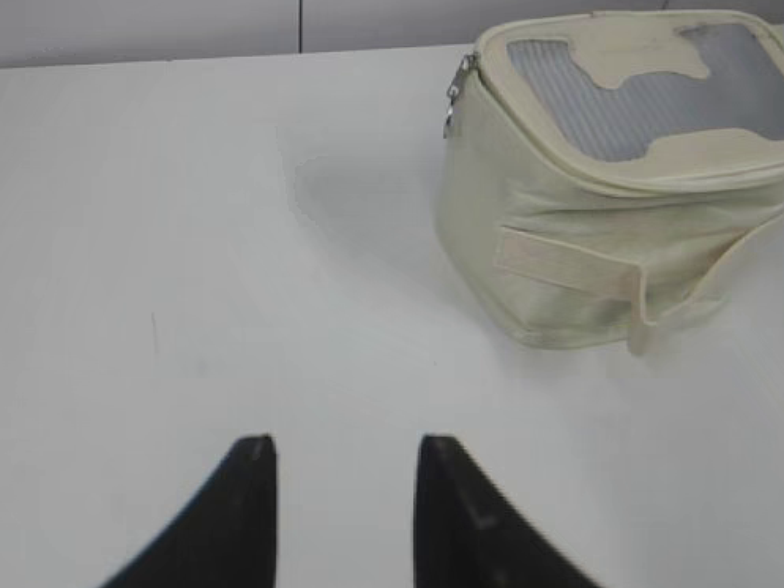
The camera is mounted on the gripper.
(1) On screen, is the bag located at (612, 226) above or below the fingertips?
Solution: In the camera image, the bag located at (612, 226) is above the fingertips.
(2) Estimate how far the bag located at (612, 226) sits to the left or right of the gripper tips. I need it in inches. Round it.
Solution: Just about 6 in to the right.
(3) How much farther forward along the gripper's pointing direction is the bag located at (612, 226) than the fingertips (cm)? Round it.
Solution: 29 cm from the fingertips.
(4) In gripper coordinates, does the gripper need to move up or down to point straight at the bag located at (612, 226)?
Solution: Go down.
